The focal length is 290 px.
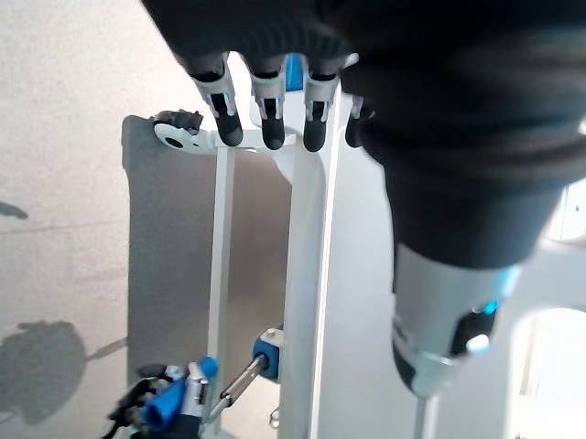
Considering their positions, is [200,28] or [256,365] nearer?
[200,28]

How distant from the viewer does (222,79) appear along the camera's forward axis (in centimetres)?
12.8

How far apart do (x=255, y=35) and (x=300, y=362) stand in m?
0.361

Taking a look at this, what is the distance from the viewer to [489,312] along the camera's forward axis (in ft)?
0.224

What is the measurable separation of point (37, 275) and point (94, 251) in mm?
96

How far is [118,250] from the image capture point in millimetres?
610

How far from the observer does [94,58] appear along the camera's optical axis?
515 mm

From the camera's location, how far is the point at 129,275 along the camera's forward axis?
0.637 metres

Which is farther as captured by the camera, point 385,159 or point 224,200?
point 224,200

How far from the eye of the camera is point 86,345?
1.922 feet

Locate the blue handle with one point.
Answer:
[173,407]

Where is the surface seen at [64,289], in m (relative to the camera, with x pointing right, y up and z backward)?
(-0.446, -0.099, -0.539)

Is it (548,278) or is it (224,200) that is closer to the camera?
(548,278)

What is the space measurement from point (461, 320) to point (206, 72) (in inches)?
4.98

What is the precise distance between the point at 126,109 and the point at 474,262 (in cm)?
69.7

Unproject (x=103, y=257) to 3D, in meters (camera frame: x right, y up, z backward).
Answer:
(-0.404, -0.042, -0.587)

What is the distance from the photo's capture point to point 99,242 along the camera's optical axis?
577 millimetres

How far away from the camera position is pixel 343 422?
32.7 centimetres
